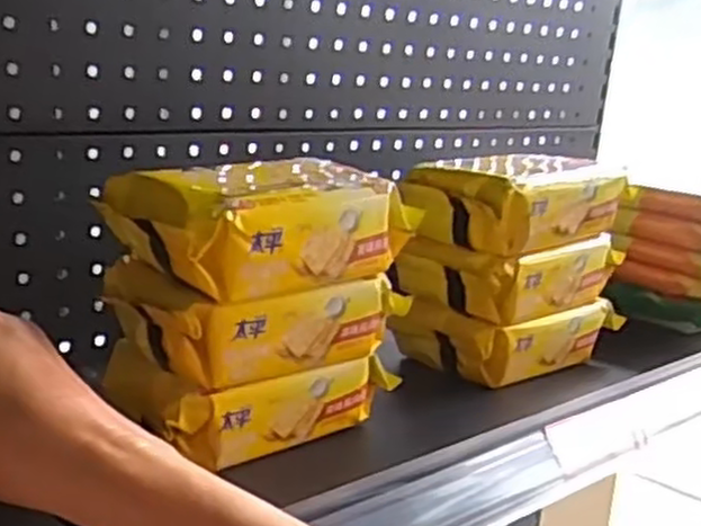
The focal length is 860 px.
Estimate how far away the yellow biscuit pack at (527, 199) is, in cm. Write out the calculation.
Endpoints: (401, 198), (627, 183)
Actual size ≈ 14.9 cm
Size in pixels = √((627 - 401)² + (198 - 183)²) = 226 px
Distance from the camera = focal length · actual size / size in pixels = 860 · 14.9 / 226 = 56.7 cm
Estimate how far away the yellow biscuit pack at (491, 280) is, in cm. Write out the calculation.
Endpoints: (393, 275), (612, 273)
Actual size ≈ 15.2 cm
Size in pixels = √((612 - 393)² + (275 - 273)²) = 219 px
Distance from the camera = focal length · actual size / size in pixels = 860 · 15.2 / 219 = 59.7 cm
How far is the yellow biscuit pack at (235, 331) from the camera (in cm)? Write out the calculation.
Endpoints: (103, 285), (404, 308)
Actual size ≈ 16.4 cm
Size in pixels = √((404 - 103)² + (308 - 285)²) = 302 px
Distance from the camera = focal length · actual size / size in pixels = 860 · 16.4 / 302 = 46.7 cm
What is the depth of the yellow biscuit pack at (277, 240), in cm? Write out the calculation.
Endpoints: (118, 240), (420, 215)
Actual size ≈ 15.7 cm
Size in pixels = √((420 - 118)² + (240 - 215)²) = 303 px
Distance from the camera = focal length · actual size / size in pixels = 860 · 15.7 / 303 = 44.6 cm
